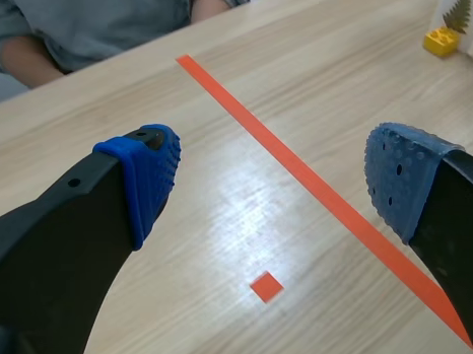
[request] Check whether the width of the yellow brick located at (441, 42) is under 10 cm. Write 1 for yes and 0 for no.
[reply] 1
[request] Find the depth of the yellow brick located at (441, 42). Use centimetres.
[reply] 52.7 cm.
